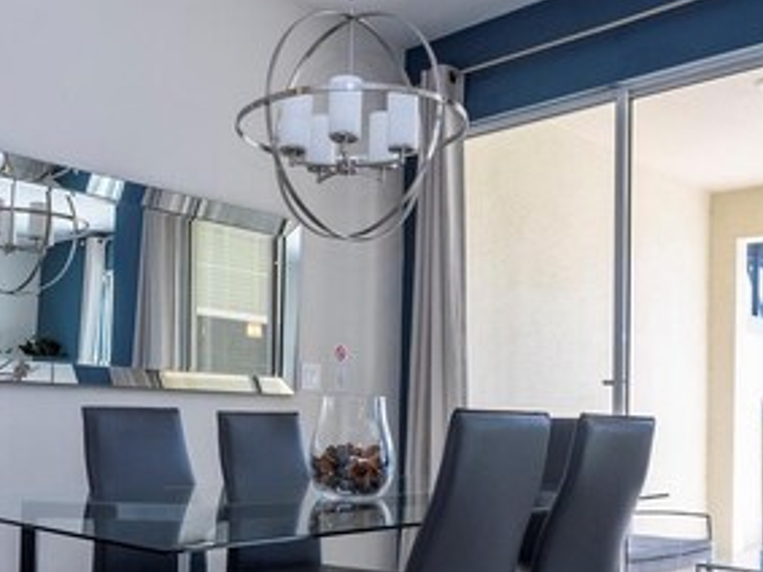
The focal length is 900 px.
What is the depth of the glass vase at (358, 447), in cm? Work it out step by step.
Edges: (352, 394), (352, 501)
Physical size ~ 27.1 cm
Size in the image = 501 - 394 = 107 px
Distance from the camera = focal length * physical size / size in the image = 900 * 27.1 / 107 = 227.9 cm
